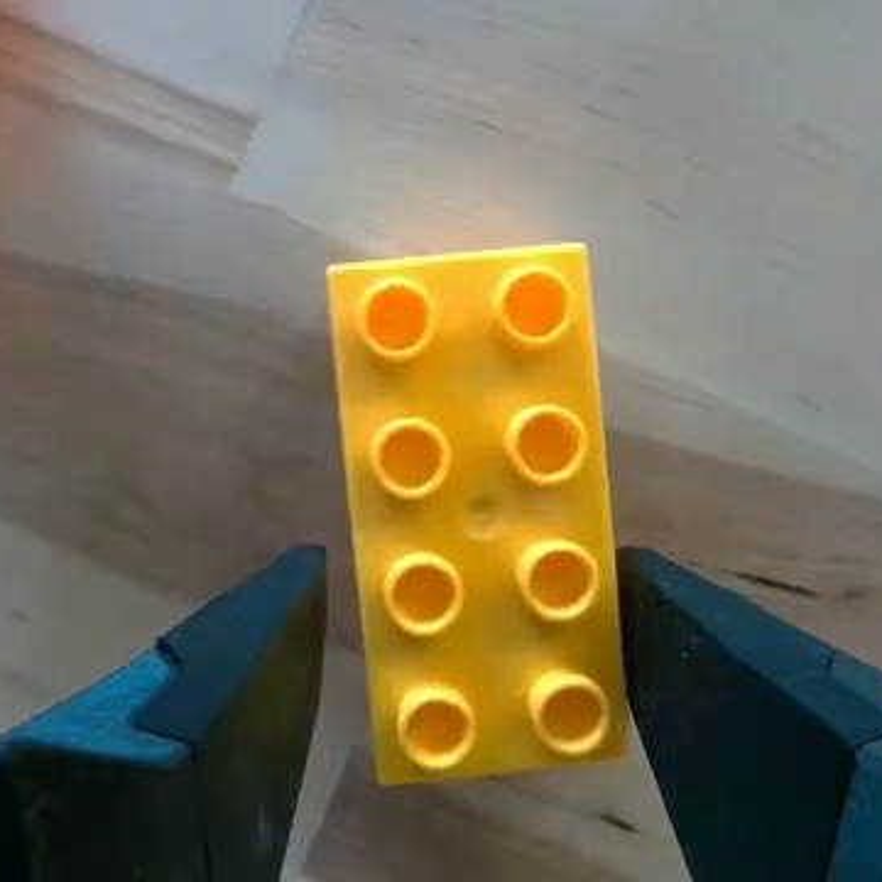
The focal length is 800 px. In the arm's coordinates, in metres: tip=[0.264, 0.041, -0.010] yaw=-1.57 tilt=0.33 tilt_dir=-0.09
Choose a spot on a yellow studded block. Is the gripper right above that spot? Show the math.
Yellow studded block: pixel (471, 420)
Spot straight below the gripper: (482, 586)
Offset right in the image ≈ -0.002 m
Offset up in the image ≈ 0.022 m
Image right, in the arm's axes = (cos(yaw), sin(yaw)) = (cos(-1.57), sin(-1.57)) = (0.001, -1.000)
Image up, in the arm's axes = (-sin(yaw), cos(yaw)) = (1.000, 0.001)
Move = offset right × image right + offset up × image up = -0.002 × (0.001, -1.000) + 0.022 × (1.000, 0.001) = (0.022, 0.002) m
New position = tip + move = (0.264, 0.041) + (0.022, 0.002) = (0.286, 0.043) m
Distance to move = √(0.022² + 0.002²) = 0.022 m
Lined up (within 0.02 m)? 0.022 ≥ 0.02, so no
